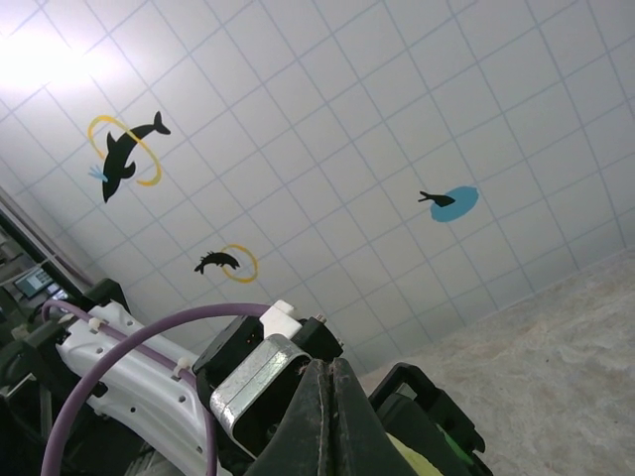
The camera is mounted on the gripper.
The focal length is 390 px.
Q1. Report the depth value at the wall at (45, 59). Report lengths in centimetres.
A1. 59.6 cm.

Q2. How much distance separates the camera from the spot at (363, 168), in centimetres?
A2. 64.0 cm.

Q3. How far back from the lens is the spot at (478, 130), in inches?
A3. 24.0 in.

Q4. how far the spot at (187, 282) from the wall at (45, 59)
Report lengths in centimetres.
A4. 42.3 cm.

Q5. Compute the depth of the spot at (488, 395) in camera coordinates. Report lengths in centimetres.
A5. 53.7 cm.

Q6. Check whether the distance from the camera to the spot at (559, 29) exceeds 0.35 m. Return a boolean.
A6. True

